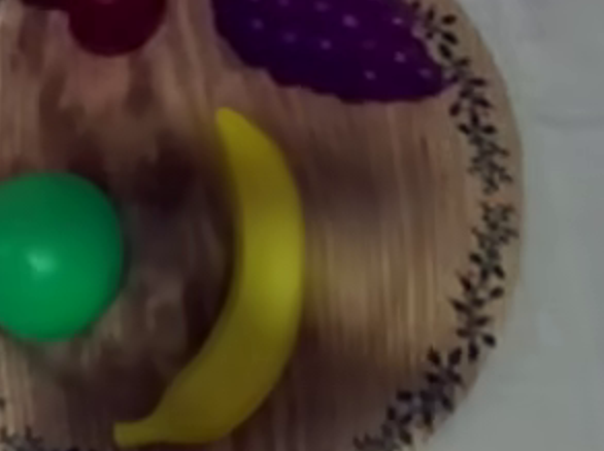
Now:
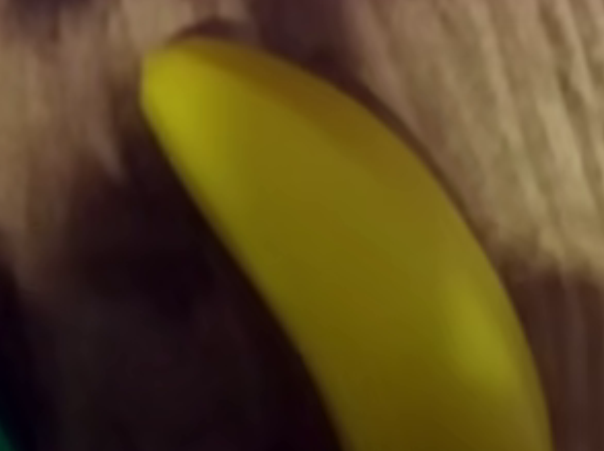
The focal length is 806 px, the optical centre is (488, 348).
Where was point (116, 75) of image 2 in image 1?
[162, 129]
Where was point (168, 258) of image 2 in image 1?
[168, 196]
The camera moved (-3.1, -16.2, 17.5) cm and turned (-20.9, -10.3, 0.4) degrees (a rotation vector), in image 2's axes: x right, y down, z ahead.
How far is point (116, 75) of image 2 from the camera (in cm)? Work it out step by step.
Same point in image 1: (162, 129)
Lens distortion: too large to triangulate
Depth by eye ≈ 10.6 cm
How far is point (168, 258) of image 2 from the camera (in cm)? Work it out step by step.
Same point in image 1: (168, 196)
Lens distortion: too large to triangulate
Depth by eye ≈ 11.7 cm
